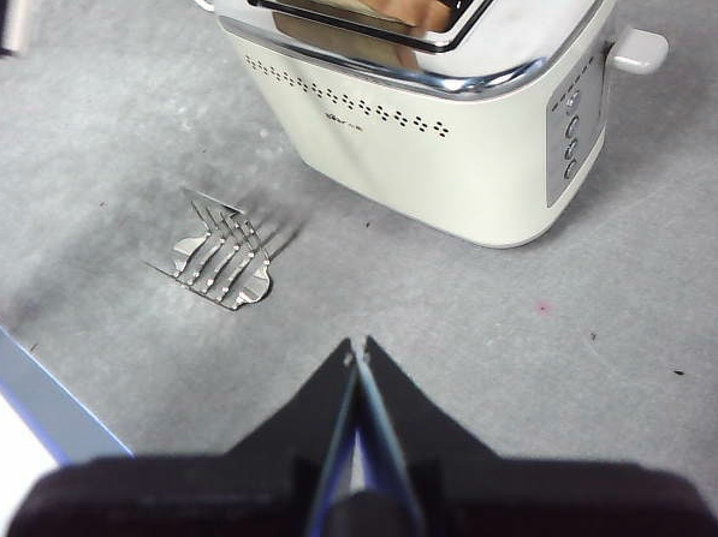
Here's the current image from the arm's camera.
What is the lateral distance, with direction, from the gripper tips to the toaster (m)? A rough figure will do. Tell me briefly.
About 0.06 meters right, I think.
From the camera, how far is the toaster (m)? A rough figure will do. Tell me briefly.
0.30 meters from the camera.
